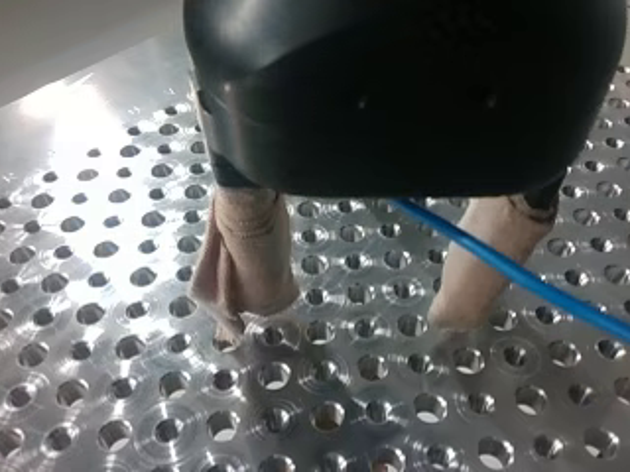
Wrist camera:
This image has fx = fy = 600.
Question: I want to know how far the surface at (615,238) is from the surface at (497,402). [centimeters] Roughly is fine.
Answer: Approx. 8 centimetres.

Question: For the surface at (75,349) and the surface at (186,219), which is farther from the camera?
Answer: The surface at (186,219).

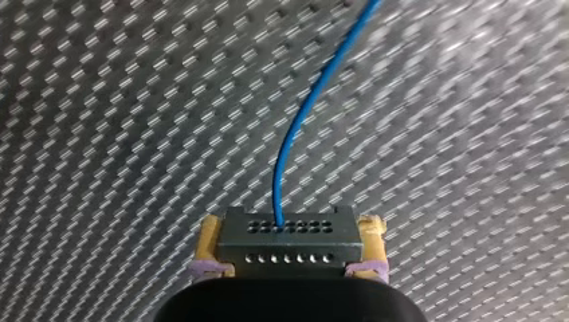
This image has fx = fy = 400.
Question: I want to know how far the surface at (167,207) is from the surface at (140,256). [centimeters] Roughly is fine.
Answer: Approx. 7 centimetres.

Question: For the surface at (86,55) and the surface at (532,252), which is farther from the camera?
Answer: The surface at (532,252).

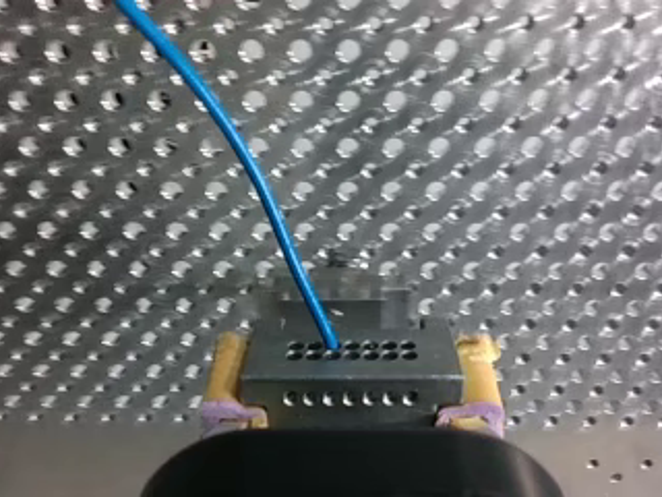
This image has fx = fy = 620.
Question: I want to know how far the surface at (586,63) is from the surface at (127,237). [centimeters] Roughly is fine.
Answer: Approx. 22 centimetres.

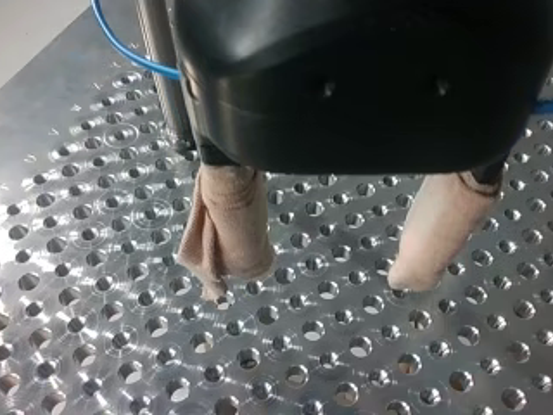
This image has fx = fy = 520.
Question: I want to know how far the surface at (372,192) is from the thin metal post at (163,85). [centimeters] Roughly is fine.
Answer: Approx. 11 centimetres.

